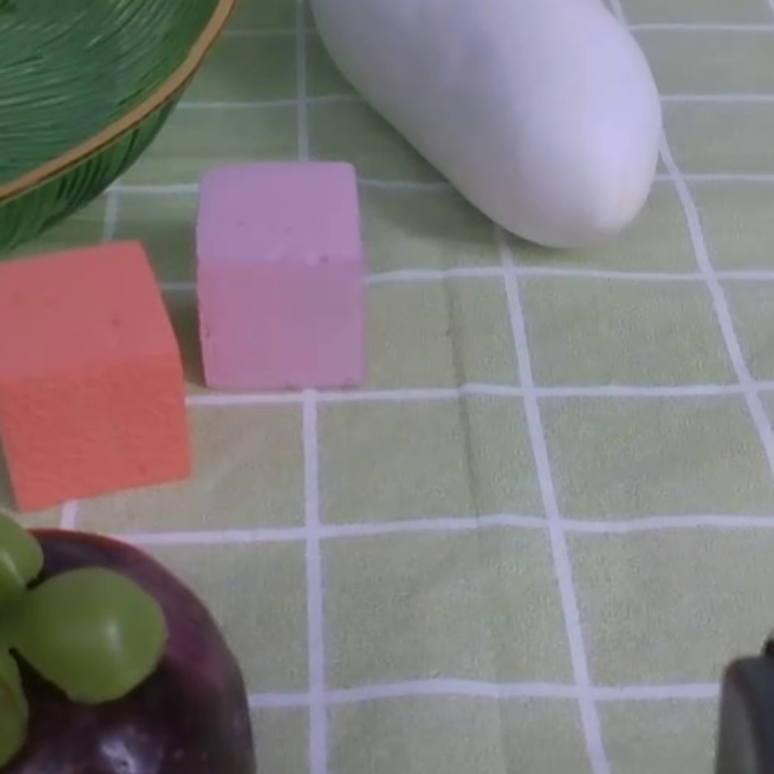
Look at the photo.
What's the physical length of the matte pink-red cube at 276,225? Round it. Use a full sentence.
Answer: The object referred to as the matte pink-red cube at 276,225 is roughly 5 centimetres long.
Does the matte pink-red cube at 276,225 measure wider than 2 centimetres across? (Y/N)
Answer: Y.
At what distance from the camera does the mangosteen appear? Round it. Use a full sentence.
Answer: From the look of it, the mangosteen is 19 centimetres from the camera.
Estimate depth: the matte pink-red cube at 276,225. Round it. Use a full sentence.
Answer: The estimated depth of the matte pink-red cube at 276,225 from the camera is 30 centimetres.
